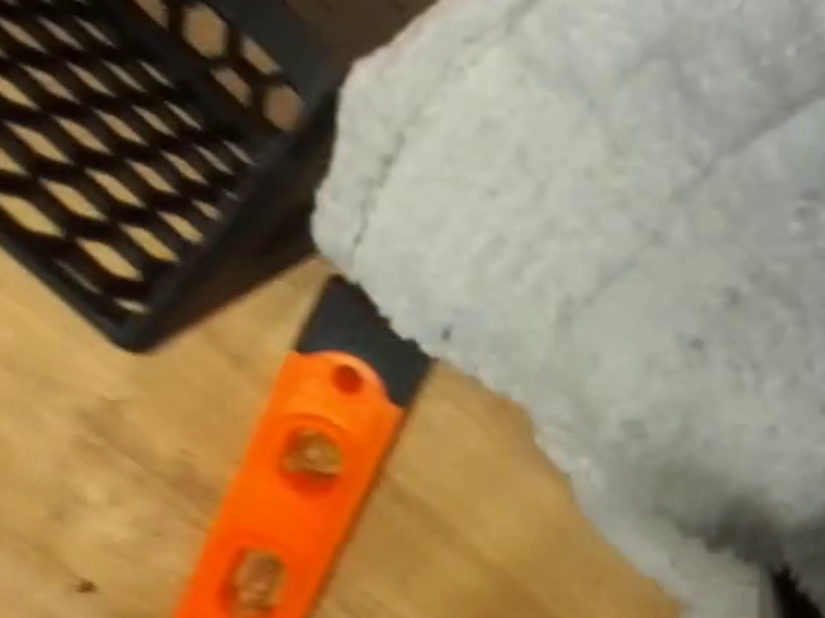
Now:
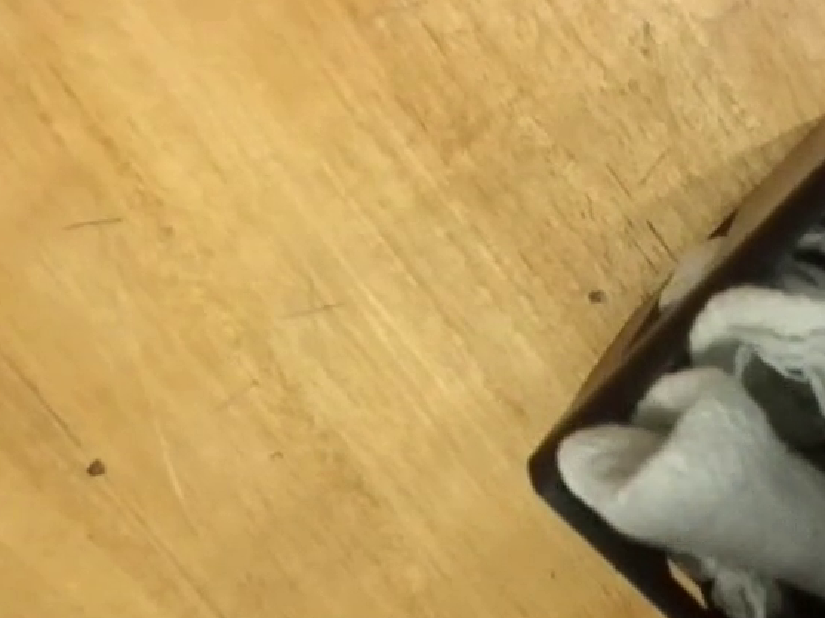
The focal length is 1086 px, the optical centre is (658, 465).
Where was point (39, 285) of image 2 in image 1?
out of view
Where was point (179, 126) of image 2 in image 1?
out of view
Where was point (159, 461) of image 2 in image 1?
out of view
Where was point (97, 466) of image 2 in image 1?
out of view
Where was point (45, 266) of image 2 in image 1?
out of view
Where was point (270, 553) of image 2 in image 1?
out of view
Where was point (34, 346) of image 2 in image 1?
out of view
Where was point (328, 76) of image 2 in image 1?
out of view
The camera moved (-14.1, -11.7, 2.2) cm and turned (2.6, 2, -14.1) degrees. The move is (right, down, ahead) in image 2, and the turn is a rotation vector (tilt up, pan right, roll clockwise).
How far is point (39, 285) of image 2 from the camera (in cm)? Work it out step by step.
Match in image 1: out of view, so can't triangulate
Depth by eye ≈ 32.4 cm
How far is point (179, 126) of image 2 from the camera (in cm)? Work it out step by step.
Match in image 1: out of view, so can't triangulate
Depth by eye ≈ 30.5 cm
